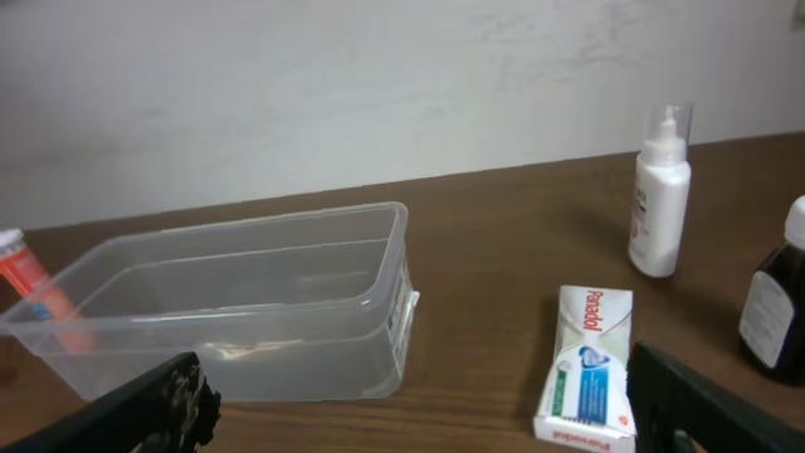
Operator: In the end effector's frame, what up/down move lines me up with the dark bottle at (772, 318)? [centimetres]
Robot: 7.6cm down.
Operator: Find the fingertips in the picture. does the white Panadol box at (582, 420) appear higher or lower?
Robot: Lower.
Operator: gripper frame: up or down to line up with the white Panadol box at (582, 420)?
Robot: Down.
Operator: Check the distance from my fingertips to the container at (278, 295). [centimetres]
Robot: About 33.9cm.
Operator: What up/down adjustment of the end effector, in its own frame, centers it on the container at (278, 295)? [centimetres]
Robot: 16.2cm down.
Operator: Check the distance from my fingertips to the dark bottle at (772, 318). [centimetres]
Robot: About 26.1cm.
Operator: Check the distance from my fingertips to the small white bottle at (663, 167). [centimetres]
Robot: About 29.8cm.
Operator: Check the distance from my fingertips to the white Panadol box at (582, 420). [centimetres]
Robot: About 17.4cm.
